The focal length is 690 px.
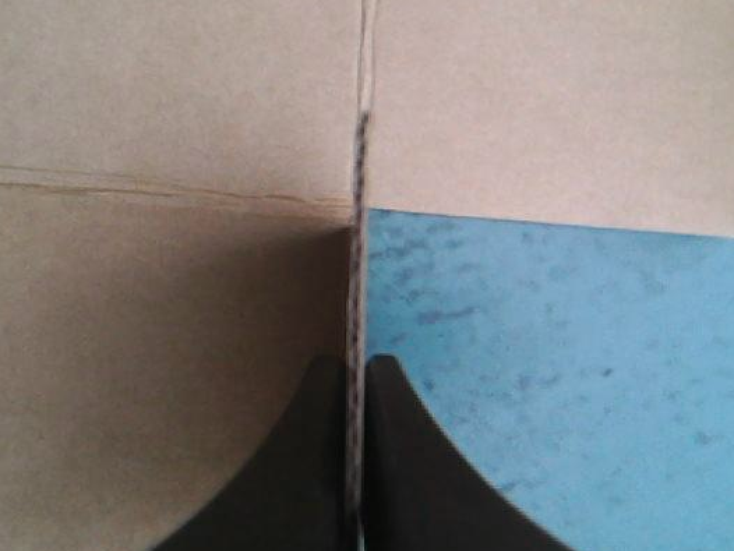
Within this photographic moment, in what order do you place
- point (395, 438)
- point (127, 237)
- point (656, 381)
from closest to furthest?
point (395, 438)
point (127, 237)
point (656, 381)

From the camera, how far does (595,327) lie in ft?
0.616

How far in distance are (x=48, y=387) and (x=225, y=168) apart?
0.209ft

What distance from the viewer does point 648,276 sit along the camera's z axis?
187mm

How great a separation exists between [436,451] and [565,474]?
0.388 ft

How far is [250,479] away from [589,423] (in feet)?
0.439

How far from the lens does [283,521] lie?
0.240 ft

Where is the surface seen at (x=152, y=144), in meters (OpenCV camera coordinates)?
(-0.049, -0.030, 0.155)

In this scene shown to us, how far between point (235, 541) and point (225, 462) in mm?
100

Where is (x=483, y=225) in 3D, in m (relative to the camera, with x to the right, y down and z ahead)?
(0.030, -0.013, 0.176)

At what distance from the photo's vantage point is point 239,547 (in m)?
0.068

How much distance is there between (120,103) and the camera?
0.501 feet

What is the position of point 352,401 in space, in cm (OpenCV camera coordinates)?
(-0.2, 1.9, 10.6)

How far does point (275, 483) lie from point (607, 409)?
0.136m

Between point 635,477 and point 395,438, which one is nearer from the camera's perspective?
point 395,438

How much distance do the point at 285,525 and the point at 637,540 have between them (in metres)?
0.158

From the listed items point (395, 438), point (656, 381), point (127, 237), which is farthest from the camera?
point (656, 381)

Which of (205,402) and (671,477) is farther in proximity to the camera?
(671,477)

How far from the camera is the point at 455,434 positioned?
0.187 m

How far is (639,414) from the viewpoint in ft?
0.639

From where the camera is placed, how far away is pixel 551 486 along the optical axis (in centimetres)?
19.4

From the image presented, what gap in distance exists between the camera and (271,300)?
163 millimetres

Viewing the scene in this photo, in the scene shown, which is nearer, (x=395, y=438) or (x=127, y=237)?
(x=395, y=438)
